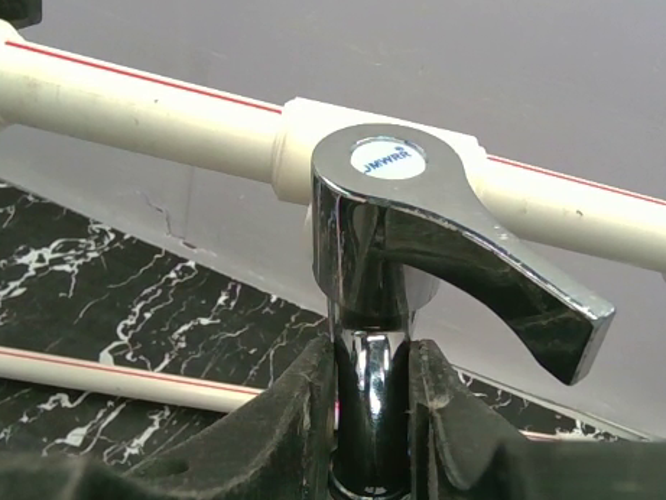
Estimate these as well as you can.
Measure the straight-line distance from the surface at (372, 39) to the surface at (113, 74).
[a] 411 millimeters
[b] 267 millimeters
[a] 411 millimeters
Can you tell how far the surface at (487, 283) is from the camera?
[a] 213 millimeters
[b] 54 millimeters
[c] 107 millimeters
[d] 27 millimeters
[c] 107 millimeters
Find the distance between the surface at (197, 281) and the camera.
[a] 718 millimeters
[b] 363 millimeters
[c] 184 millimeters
[a] 718 millimeters
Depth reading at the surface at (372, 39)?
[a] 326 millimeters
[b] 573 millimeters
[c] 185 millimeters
[b] 573 millimeters
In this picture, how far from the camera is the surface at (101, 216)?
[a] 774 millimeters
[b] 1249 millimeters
[a] 774 millimeters
